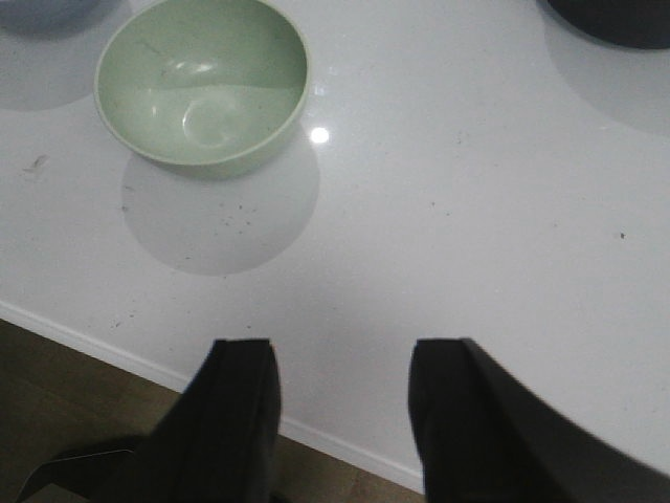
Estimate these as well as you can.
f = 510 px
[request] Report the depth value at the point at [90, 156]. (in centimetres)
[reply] 36.5 centimetres
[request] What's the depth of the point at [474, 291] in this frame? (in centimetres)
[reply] 32.8 centimetres
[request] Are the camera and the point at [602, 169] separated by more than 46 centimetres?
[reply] no
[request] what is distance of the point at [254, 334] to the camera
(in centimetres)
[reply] 31.9 centimetres
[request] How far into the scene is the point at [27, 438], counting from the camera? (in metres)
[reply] 0.987 metres
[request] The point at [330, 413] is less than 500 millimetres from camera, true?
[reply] yes
